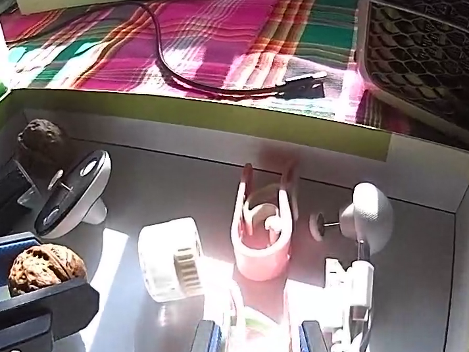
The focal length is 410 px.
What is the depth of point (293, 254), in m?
0.154
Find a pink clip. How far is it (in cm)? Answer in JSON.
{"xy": [262, 227], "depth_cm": 14.7}
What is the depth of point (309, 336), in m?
0.108
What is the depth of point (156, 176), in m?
0.185
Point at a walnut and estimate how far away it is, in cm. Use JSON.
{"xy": [43, 266], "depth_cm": 12.3}
